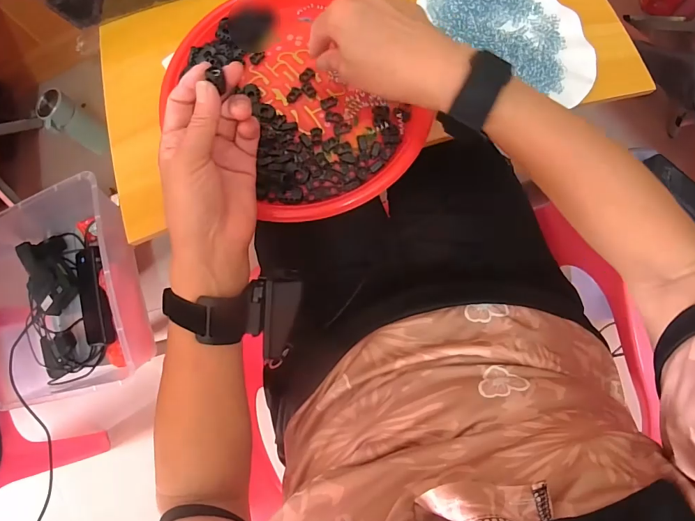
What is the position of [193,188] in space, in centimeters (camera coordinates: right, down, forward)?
(-9.5, -4.4, 25.3)

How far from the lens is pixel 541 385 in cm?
28.5

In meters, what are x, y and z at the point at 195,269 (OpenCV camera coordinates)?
(-0.100, 0.006, 0.274)

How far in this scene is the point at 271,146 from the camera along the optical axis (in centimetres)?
35.8

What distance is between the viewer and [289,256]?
474 mm

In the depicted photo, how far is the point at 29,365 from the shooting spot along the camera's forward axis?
0.594 m

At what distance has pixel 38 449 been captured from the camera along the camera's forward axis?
1.909 feet

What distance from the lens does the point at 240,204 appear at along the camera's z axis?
0.286 m

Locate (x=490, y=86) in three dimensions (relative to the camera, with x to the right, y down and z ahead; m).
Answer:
(0.084, -0.103, 0.230)

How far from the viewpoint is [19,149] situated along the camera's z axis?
34.59 inches

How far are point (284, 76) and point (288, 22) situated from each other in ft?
0.201

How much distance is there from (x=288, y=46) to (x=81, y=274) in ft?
1.645

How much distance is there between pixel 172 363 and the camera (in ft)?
0.977

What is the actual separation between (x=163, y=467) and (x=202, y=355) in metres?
0.105

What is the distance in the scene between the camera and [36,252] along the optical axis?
598 mm
